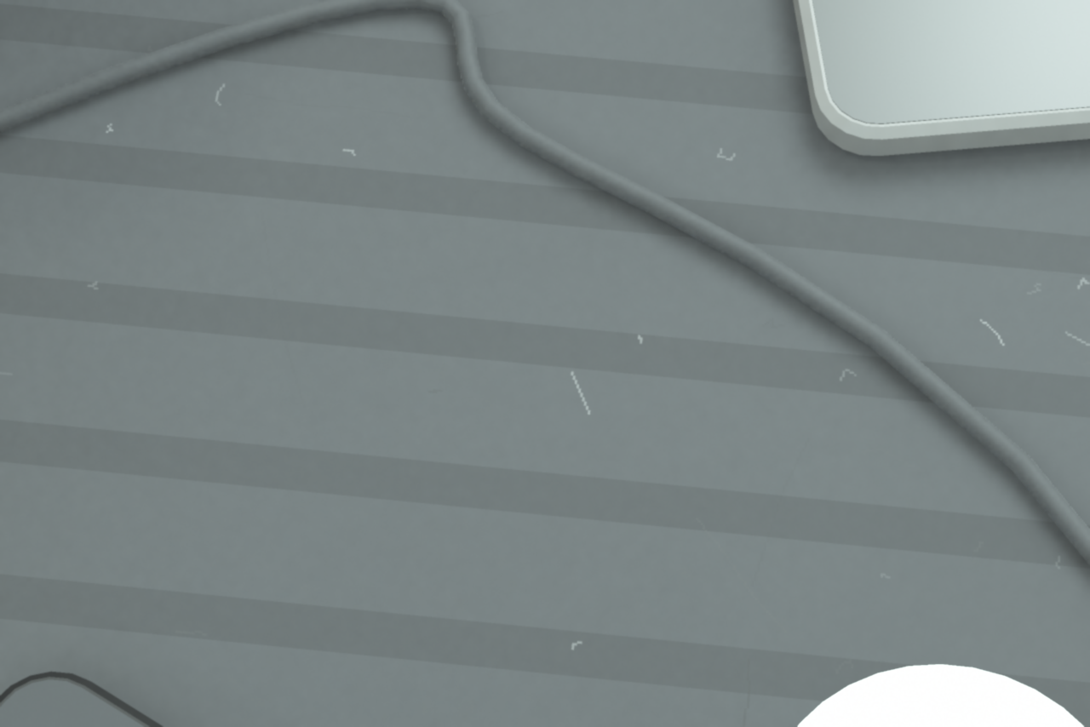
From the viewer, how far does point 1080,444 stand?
0.465 metres

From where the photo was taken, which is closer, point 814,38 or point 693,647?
point 693,647

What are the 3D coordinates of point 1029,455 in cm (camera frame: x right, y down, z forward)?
(7.6, 1.4, 46.0)

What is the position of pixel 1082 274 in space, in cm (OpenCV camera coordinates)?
(8.8, -1.5, 48.0)

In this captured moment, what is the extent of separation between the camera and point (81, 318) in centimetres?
47.4

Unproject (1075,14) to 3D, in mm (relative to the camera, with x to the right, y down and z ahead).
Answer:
(89, -59, 495)

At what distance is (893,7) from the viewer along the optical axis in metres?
0.495

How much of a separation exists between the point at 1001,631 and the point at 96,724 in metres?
0.137

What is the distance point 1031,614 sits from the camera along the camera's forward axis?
1.477 ft

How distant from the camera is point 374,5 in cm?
50.1

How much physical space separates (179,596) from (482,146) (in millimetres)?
94

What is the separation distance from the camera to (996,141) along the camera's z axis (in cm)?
48.9

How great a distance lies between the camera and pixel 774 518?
458mm

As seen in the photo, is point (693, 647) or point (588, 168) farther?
point (588, 168)

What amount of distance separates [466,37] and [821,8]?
0.060m

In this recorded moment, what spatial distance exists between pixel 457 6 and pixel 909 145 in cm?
8.0

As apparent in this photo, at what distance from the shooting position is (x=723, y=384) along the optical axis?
0.469m

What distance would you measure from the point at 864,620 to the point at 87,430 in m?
0.125

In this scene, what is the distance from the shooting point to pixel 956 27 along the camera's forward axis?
493 millimetres
